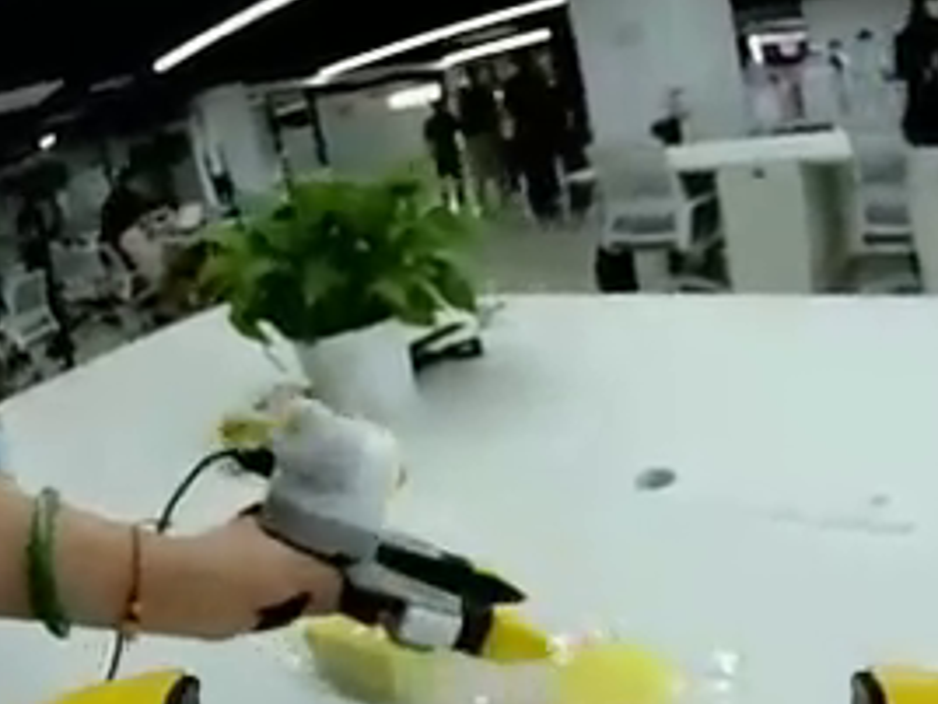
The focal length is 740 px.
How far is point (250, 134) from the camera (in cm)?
529.7
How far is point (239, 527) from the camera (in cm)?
36.5
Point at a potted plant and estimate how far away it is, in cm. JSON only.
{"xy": [351, 264], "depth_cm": 87.0}
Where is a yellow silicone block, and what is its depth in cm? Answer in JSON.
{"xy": [614, 688], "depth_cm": 38.3}
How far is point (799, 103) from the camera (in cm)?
531.4
